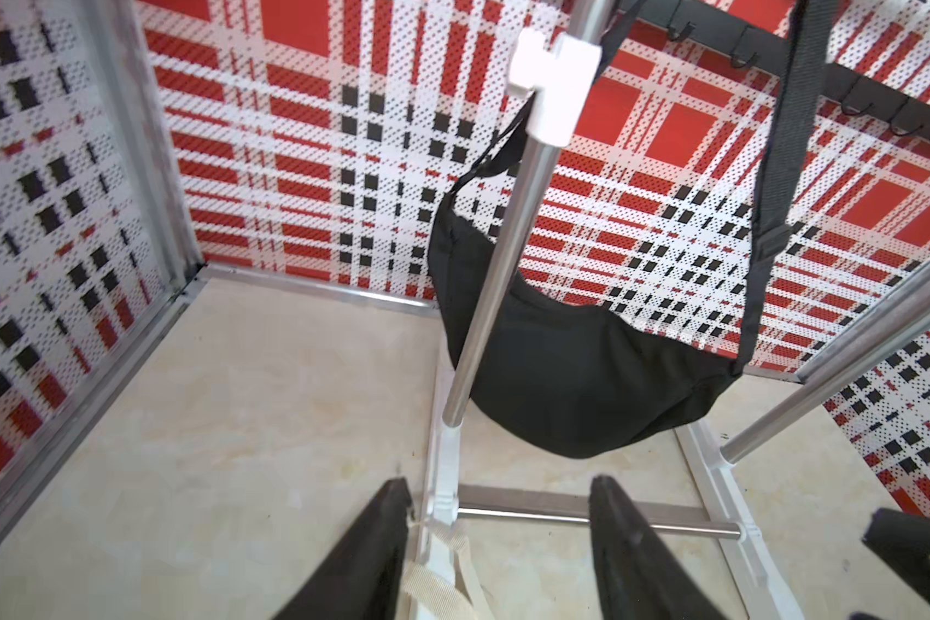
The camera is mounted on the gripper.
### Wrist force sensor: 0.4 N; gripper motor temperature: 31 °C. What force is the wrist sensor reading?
0.4 N

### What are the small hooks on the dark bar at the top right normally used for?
They are normally used for hanging things up.

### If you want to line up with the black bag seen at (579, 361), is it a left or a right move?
Right, that's it.

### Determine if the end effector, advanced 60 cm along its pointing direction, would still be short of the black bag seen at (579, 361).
Nope.

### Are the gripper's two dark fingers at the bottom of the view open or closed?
Open

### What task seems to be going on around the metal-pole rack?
Handling items hung on a rack

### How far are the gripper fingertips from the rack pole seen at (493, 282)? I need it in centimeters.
approx 20.2 cm

